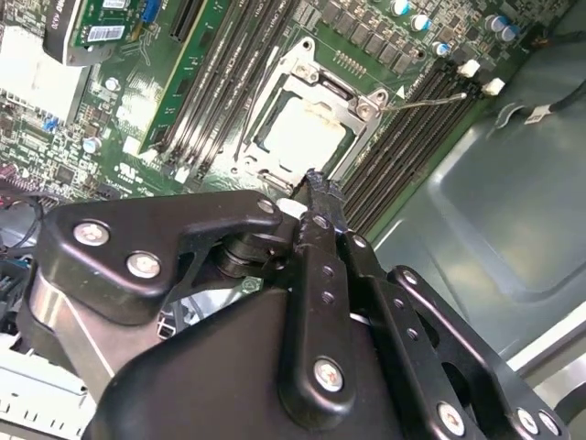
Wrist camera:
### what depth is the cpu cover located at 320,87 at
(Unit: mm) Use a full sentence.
Seen from the camera, the cpu cover located at 320,87 lies at a depth of 221 mm.

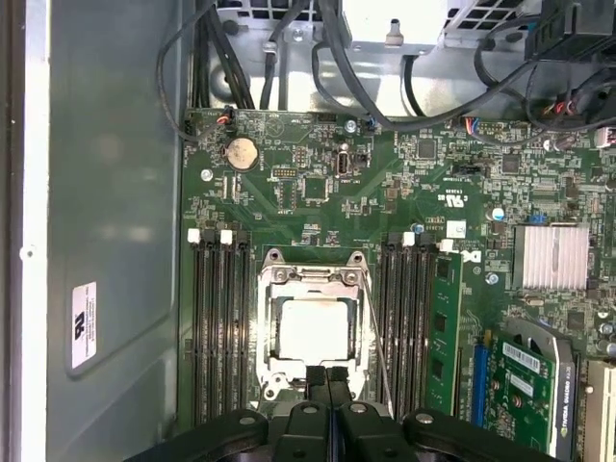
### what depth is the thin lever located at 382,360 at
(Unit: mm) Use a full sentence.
Seen from the camera, the thin lever located at 382,360 lies at a depth of 255 mm.

